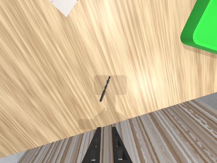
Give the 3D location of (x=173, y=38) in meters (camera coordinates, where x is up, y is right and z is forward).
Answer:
(0.079, 0.122, 0.185)

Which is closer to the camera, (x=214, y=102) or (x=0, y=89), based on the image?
(x=0, y=89)

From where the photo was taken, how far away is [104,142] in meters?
0.53

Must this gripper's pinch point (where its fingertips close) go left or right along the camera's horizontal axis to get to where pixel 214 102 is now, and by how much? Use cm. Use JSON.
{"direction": "right", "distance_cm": 138.9}

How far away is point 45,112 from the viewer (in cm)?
24.0

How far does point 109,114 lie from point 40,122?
174 millimetres

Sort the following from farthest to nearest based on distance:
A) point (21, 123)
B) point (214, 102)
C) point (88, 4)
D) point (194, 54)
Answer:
point (214, 102) > point (21, 123) > point (194, 54) > point (88, 4)

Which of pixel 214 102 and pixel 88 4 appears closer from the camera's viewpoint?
pixel 88 4

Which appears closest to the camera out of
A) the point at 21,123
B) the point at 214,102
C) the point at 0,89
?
the point at 0,89

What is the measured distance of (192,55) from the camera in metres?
0.20

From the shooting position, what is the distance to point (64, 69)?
0.664 feet

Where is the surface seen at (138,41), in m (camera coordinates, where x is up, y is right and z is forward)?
(0.074, 0.055, 0.185)

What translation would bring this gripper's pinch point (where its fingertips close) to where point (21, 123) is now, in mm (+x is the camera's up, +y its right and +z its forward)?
(-53, -217, 140)

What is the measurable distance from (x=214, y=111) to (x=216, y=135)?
0.14m

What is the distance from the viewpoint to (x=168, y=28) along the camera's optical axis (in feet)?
0.59

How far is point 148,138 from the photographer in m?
0.46

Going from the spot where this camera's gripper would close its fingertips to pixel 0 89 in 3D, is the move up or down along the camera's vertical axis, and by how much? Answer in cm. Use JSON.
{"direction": "up", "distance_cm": 3.5}

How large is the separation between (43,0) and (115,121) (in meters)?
0.28

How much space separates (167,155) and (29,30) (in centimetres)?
55.7

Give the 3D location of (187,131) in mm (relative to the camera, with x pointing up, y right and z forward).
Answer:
(-214, 340, 427)

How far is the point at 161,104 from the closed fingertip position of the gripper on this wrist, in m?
0.18

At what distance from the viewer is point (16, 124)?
25.1cm

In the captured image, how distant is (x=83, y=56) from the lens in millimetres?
193

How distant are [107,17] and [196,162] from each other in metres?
0.51

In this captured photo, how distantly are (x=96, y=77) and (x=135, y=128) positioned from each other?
0.45 m

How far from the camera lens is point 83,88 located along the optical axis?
0.22 m

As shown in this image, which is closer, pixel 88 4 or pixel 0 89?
pixel 88 4
